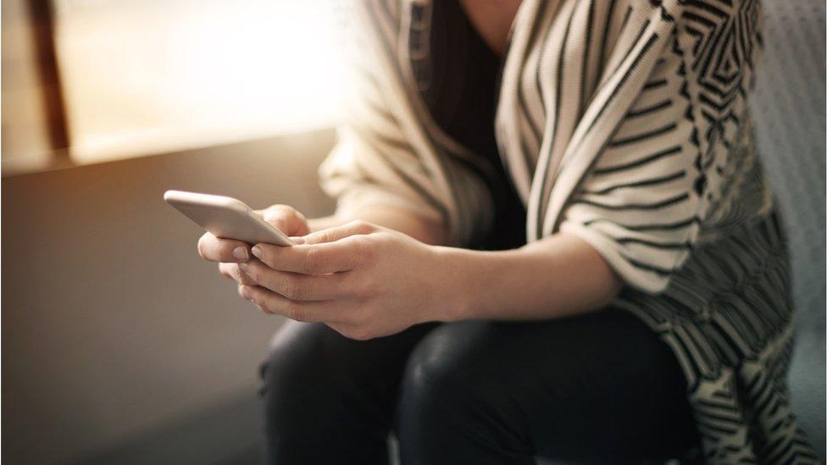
**Question:** Depth reading at the black trousers @ (479,393)? Report lengths in centimetres. A rough figure will do.
**Answer:** I'd say 107 cm.

**Question:** Depth reading at the white smartphone @ (226,218)? Report lengths in centimetres. A rough figure will do.
**Answer:** Close to 94 cm.

